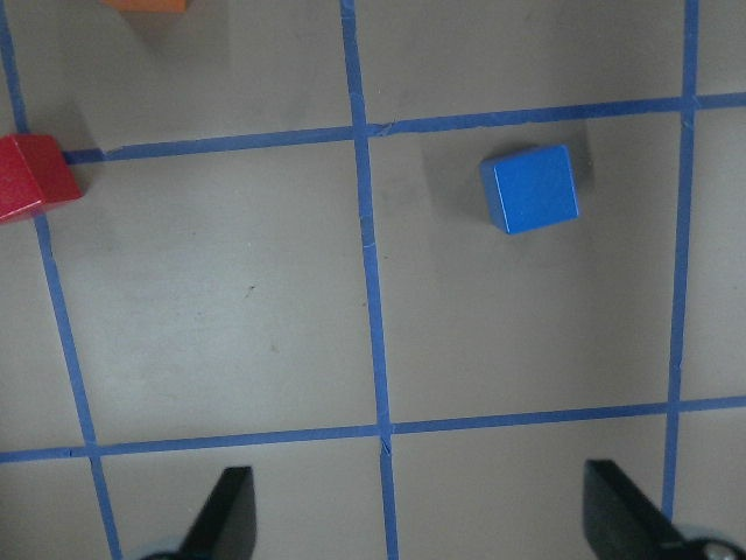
[request] Am I to the right of the blue block at 529,186, meaning I should slide left? (yes/no)
[reply] No.
[request] To center the red block at 37,181 on the gripper's axis, what sideways and vertical motion is required? Tell me briefly.
[reply] Translate 236 mm to the left and 100 mm up.
[request] How far should I advance the hand so its fingertips are level with the blue block at 529,186? Tell me briefly.
[reply] Estimated 205 mm.
[request] Would the hand remain short of the red block at 37,181 following a 500 mm forward move along its axis? (yes/no)
[reply] No.
